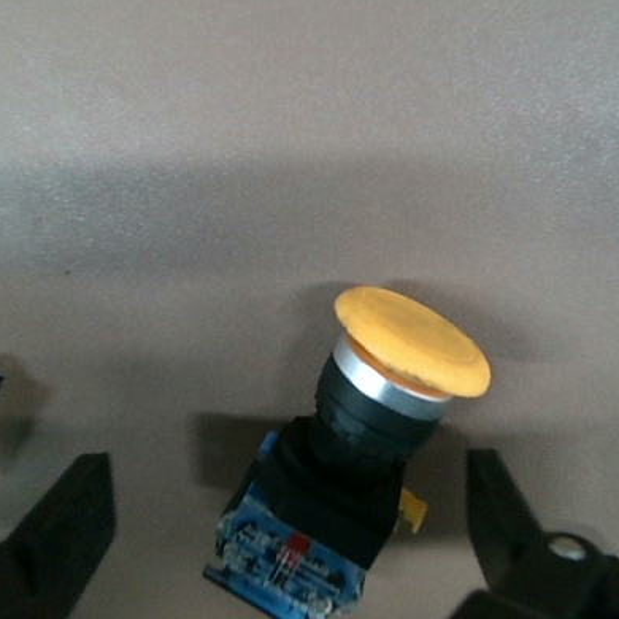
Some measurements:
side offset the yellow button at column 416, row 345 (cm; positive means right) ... 2.9
